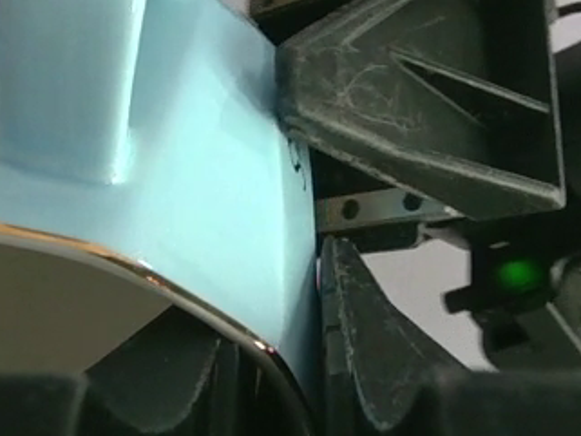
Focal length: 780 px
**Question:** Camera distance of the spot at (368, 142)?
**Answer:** Roughly 14.4 centimetres.

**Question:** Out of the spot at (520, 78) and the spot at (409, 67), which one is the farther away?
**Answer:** The spot at (520, 78).

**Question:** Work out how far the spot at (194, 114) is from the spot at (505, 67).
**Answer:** Roughly 10.0 centimetres.

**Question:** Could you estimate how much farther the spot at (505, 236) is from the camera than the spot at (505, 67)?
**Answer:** Roughly 12.1 centimetres.

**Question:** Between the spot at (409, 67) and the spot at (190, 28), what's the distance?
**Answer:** Roughly 5.0 centimetres.

